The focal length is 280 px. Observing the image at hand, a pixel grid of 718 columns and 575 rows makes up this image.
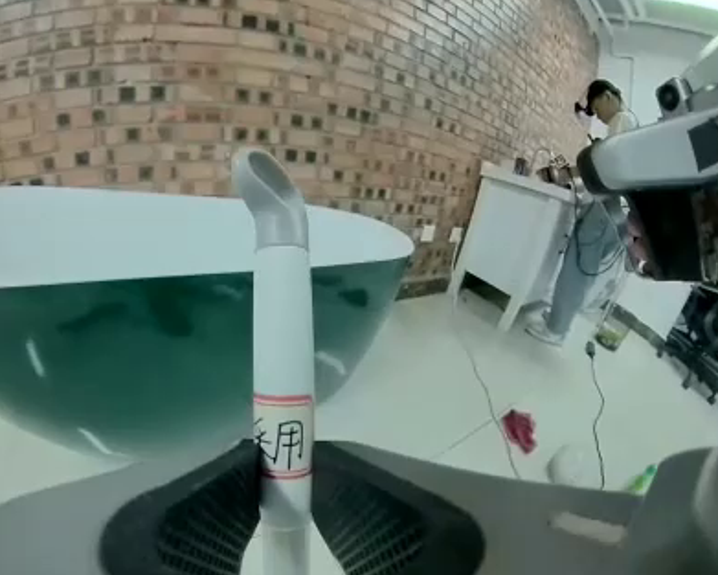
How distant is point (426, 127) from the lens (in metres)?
1.208

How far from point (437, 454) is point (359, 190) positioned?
1.011m

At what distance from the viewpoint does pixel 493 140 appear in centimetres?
151.4

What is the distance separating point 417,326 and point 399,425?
2.164ft

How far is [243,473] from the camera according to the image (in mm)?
81

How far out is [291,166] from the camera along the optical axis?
93.4 centimetres

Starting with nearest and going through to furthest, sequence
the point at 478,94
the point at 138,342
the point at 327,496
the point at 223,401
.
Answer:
the point at 327,496 < the point at 138,342 < the point at 223,401 < the point at 478,94

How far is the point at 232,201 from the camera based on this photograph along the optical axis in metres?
0.827

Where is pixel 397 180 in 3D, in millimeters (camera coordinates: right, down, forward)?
(184, -477, 1248)

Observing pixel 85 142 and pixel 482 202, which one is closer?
pixel 85 142

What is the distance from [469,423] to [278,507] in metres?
1.008

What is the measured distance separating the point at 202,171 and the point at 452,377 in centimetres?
121.1

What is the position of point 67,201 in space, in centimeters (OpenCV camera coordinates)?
(-79.3, -27.3, 48.6)

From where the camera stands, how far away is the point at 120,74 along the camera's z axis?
0.480m

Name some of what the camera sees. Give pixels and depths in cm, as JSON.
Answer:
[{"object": "green-and-white bathtub", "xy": [129, 219], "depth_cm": 62.1}]

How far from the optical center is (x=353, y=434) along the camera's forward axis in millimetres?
772

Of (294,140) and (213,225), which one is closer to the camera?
(213,225)

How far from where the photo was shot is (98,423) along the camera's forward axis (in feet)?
0.909
